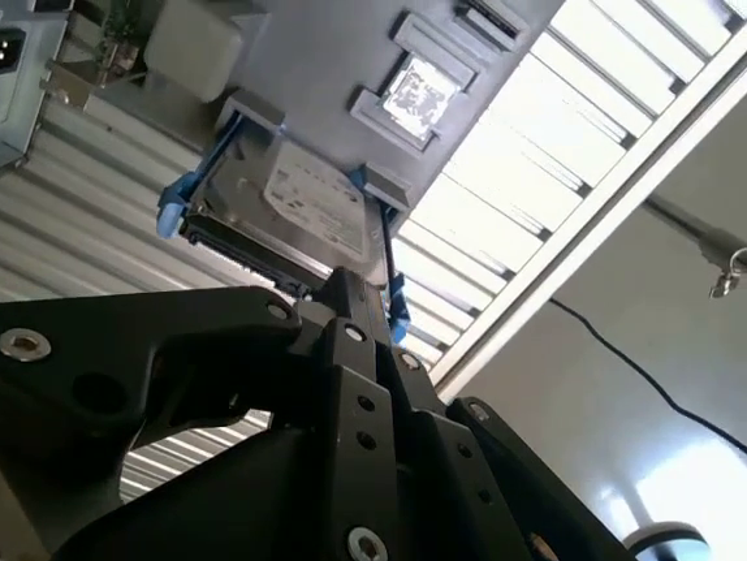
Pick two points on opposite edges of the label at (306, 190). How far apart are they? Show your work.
Physical size ≈ 5.8 cm
Opposite edges: (274, 171), (366, 227)
Size in pixels = √((366 - 274)² + (227 - 171)²) = 108 px
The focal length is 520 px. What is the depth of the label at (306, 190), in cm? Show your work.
Depth = focal length × physical size / size in pixels = 520 × 5.8 / 108 = 27.9 cm
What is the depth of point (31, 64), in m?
0.302
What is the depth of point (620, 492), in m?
1.631
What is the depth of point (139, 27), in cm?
28.1
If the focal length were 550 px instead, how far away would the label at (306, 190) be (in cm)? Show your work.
Depth = focal length × physical size / size in pixels = 550 × 5.8 / 108 = 29.5 cm
